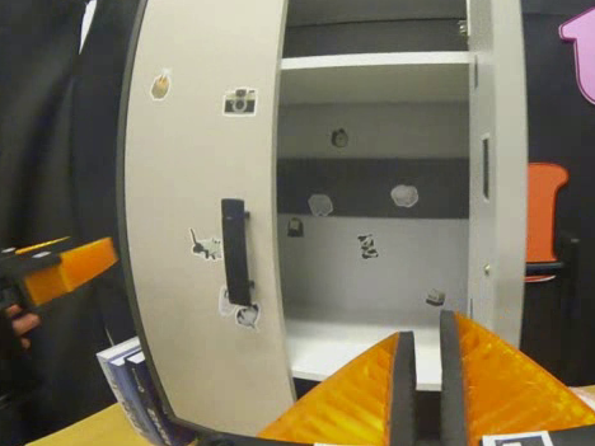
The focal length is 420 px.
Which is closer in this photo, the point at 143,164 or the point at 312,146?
the point at 143,164

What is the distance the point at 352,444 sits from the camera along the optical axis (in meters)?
0.08

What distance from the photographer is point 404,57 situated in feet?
1.39

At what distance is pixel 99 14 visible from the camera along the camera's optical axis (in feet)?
3.77

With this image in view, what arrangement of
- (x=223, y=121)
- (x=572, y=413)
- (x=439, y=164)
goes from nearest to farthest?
(x=572, y=413), (x=223, y=121), (x=439, y=164)

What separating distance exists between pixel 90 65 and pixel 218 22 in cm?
96.1

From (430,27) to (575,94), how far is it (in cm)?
40.5

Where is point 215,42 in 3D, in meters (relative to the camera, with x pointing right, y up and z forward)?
(-0.127, 0.266, 0.500)

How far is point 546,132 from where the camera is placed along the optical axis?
772mm

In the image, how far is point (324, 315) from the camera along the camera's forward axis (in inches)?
30.50

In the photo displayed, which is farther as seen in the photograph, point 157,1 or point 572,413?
point 157,1

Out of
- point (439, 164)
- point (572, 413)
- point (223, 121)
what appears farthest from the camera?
point (439, 164)

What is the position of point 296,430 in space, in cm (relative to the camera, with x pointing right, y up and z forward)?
(-0.4, -5.7, 8.7)

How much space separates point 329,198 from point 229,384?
1.433ft

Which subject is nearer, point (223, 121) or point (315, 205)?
point (223, 121)

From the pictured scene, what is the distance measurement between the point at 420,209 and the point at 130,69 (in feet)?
1.88

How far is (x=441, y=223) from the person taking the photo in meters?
0.71

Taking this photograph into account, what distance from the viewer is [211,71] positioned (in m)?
0.51

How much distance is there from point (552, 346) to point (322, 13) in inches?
40.07

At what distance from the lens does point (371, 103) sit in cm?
72.9

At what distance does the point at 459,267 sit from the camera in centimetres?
70.5

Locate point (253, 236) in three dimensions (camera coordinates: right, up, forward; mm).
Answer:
(-56, -21, 514)

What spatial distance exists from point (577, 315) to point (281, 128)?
85.5 cm
